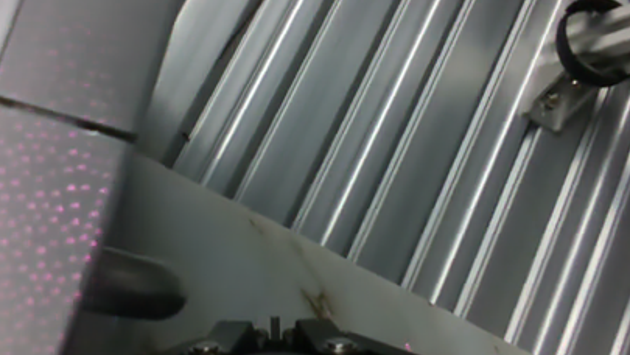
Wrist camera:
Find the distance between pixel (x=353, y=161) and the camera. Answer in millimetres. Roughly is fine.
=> 428 millimetres
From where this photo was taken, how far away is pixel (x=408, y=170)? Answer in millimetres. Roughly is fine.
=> 441 millimetres
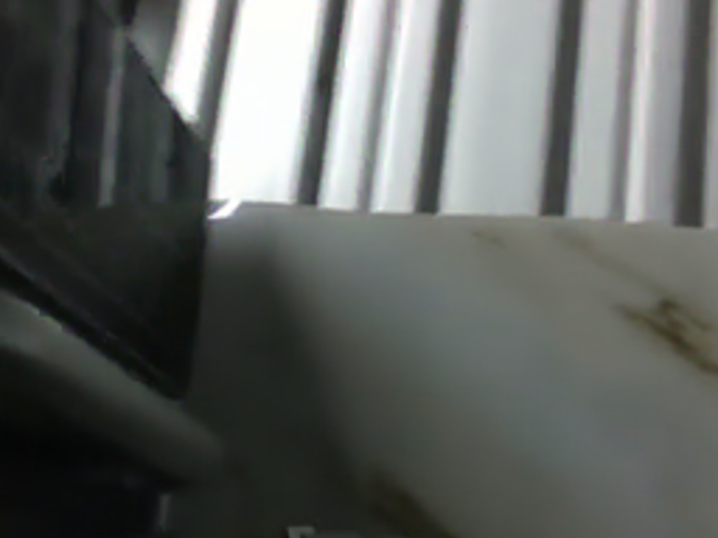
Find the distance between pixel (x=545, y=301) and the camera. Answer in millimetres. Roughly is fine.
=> 396 millimetres
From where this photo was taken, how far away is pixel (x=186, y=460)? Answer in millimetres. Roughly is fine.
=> 283 millimetres
